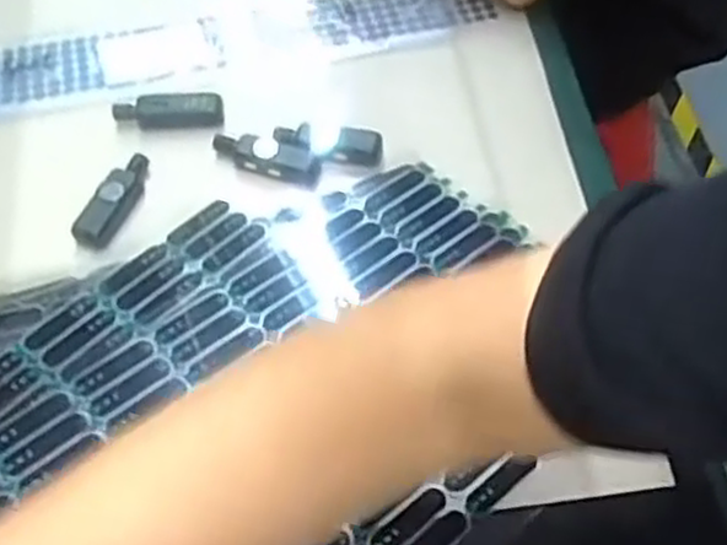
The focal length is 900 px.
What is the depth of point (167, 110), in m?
0.48
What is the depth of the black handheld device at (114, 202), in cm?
45.9
